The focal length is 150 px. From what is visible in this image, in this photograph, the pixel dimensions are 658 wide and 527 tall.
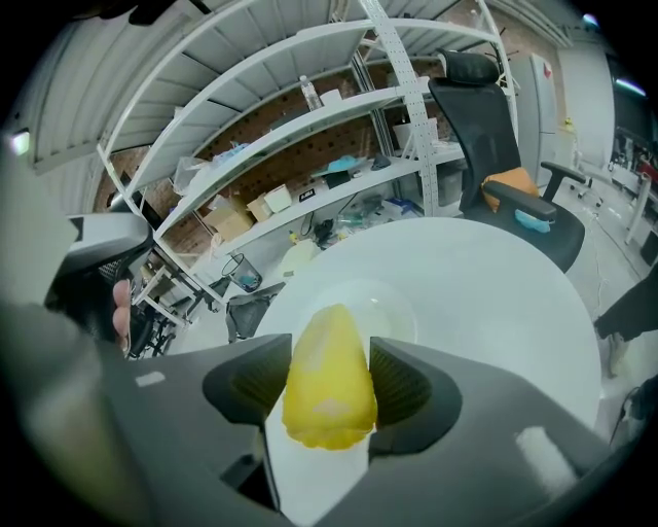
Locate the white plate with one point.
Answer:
(402,313)

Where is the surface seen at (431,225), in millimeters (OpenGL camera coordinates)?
(191, 68, -263)

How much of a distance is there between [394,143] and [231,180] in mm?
1459

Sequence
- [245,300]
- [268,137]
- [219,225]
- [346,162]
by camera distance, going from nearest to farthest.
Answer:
[268,137], [346,162], [219,225], [245,300]

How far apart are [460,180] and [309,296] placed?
1278 millimetres

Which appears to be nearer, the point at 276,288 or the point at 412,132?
the point at 412,132

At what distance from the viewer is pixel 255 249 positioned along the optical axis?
160.2 centimetres

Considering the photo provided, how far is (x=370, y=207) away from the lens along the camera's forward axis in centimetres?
124.0

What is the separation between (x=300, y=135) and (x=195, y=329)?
2.28 metres

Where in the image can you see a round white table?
[503, 300]

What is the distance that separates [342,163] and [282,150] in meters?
0.69

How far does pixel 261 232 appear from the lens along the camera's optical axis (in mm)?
924

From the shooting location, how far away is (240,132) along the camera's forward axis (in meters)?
0.97

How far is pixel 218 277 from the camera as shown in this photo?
184.4 cm

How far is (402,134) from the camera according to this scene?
0.93m

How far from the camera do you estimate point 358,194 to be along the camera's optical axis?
4.197 feet

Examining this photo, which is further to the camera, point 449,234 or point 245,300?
point 245,300

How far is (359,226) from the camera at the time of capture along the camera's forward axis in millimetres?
1127

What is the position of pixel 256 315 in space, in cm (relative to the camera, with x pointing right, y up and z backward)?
(-56.9, -41.1, -108.4)
